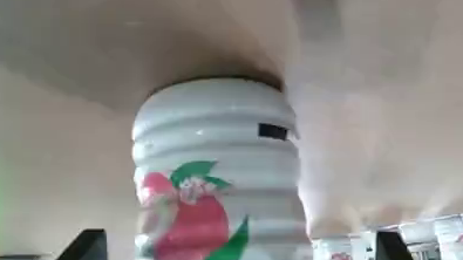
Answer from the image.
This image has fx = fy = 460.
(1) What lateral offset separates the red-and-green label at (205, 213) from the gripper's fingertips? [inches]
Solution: It's 0.4 in to the left.
